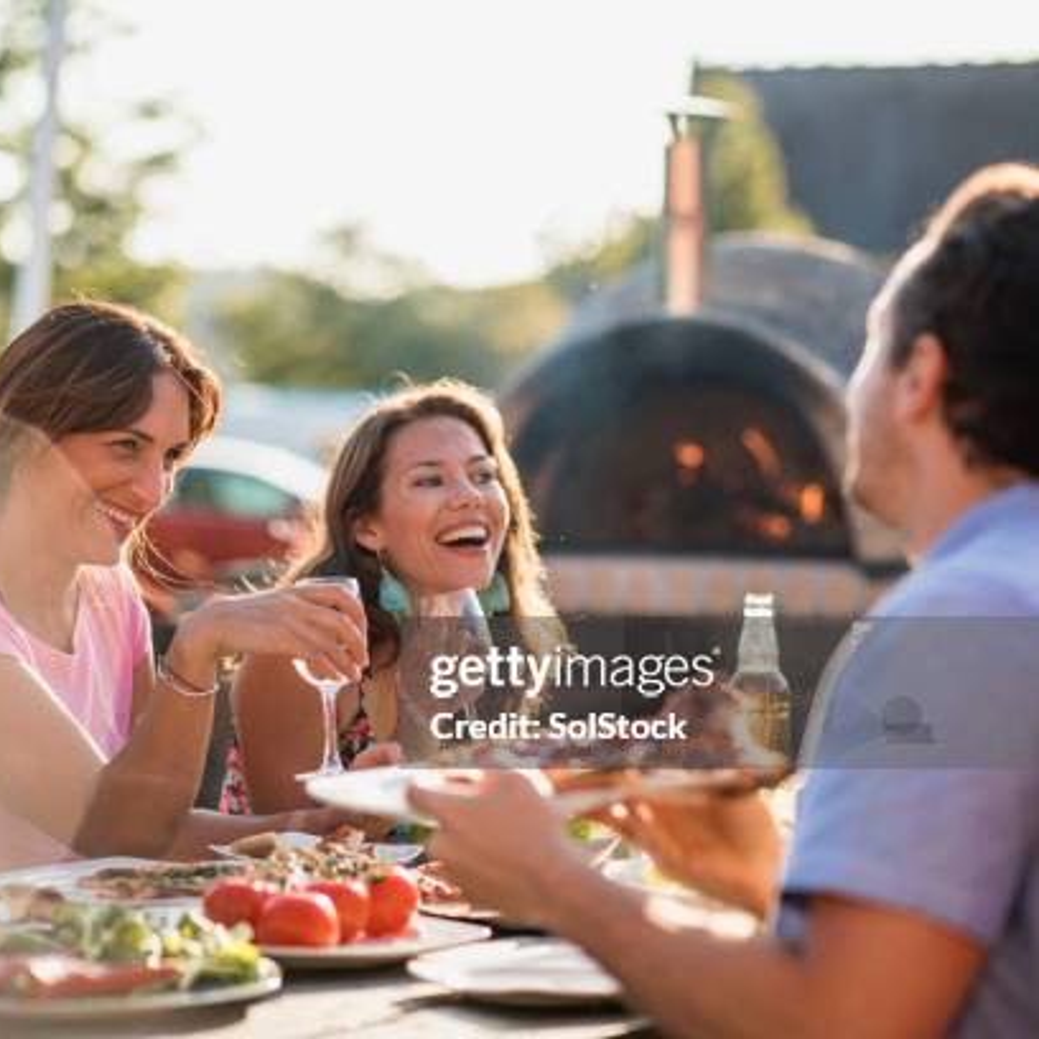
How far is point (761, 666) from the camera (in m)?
3.254
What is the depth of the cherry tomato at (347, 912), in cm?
291.0
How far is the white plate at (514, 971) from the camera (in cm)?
271.3
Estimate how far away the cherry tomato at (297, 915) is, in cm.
284.8
